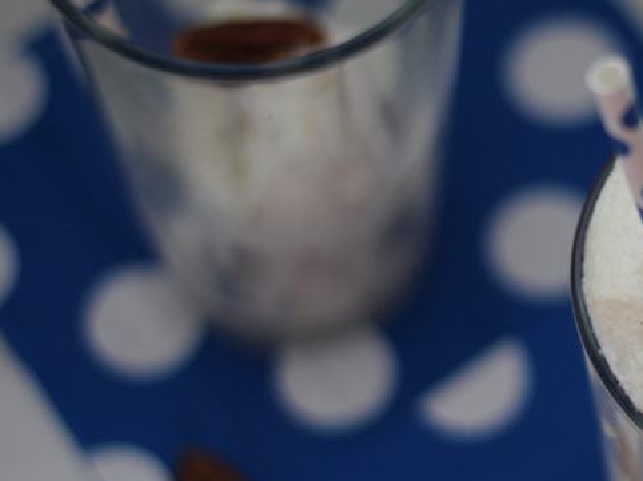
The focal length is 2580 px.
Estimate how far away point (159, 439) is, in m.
0.560
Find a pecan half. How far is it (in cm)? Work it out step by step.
Location: (248, 40)
Endpoints: (174, 45), (324, 35)
Apparent span = sqrt((324 - 174)^2 + (45 - 35)^2) = 150 px
Real span ≈ 3.2 cm
Depth = focal length * real span / apparent span = 2580 * 3.2 / 150 = 55.0 cm
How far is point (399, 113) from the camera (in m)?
0.542
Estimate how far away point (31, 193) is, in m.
0.587
